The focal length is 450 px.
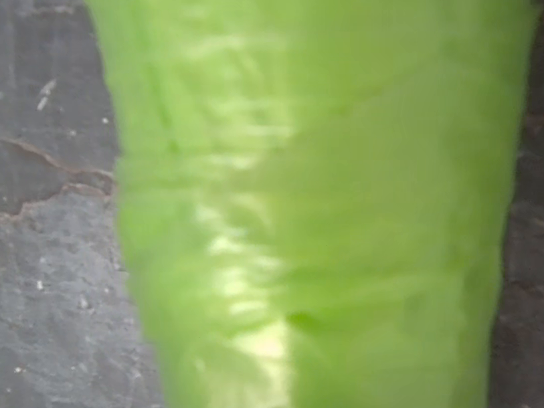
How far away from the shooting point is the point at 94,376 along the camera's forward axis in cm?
11.8

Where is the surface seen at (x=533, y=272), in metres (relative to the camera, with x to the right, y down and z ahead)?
(0.052, 0.013, 0.083)

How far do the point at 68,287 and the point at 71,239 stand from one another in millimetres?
12

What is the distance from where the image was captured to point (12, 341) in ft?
0.405

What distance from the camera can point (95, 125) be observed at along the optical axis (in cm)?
10.5

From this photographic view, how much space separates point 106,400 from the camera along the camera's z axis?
0.119m

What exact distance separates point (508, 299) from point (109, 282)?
0.298 ft

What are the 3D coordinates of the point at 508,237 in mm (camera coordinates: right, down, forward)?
(46, 6, 84)

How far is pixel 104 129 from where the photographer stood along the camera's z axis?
10.5 centimetres

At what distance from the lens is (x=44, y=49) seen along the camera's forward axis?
0.106m

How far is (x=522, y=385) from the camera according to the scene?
0.286ft

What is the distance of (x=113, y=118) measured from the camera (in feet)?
0.341

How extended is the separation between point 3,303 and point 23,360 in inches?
0.61

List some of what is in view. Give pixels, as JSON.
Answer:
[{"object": "green roll", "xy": [312, 230]}]
